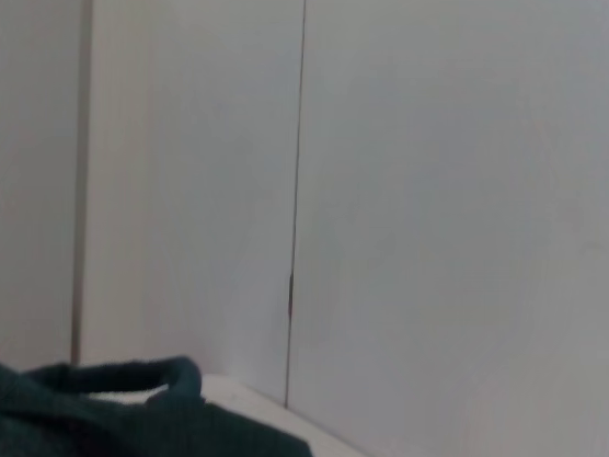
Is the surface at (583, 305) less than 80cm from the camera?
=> yes
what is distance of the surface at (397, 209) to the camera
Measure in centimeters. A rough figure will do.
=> 55cm
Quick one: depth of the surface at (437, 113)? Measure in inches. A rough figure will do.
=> 20in
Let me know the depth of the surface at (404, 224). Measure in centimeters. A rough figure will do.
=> 54cm
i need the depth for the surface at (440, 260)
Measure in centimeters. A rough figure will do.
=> 51cm
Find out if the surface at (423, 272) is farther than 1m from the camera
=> no
